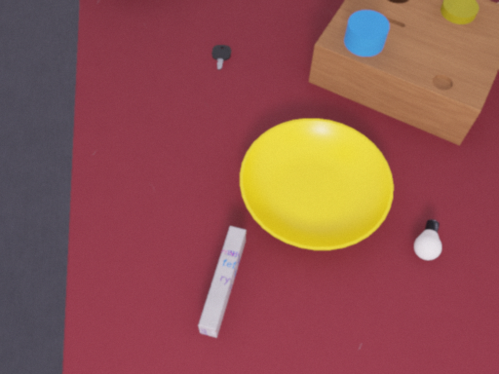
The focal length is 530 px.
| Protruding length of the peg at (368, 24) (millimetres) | 28 |
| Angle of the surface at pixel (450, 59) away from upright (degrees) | 90 |
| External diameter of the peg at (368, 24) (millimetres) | 48 |
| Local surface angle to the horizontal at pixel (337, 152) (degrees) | 31 |
